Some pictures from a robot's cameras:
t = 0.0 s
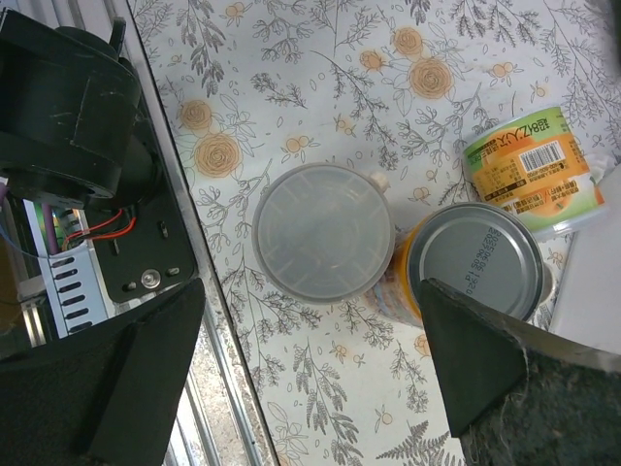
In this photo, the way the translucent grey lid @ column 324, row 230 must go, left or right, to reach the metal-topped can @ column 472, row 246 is right.
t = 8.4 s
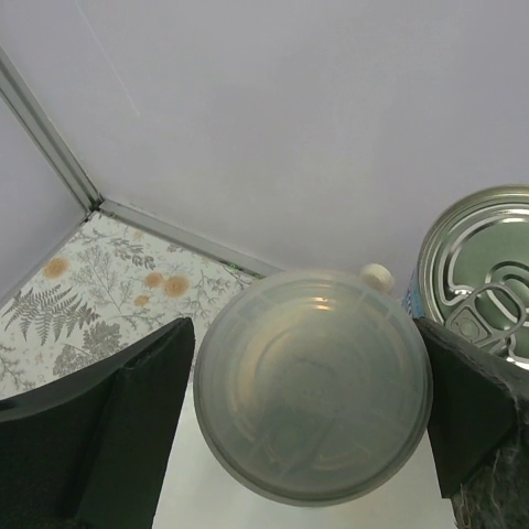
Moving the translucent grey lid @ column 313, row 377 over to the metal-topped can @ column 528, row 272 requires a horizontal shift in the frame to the right.
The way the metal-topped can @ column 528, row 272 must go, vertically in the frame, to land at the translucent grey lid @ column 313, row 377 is down.
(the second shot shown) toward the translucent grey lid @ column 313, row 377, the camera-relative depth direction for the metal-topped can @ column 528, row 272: closer
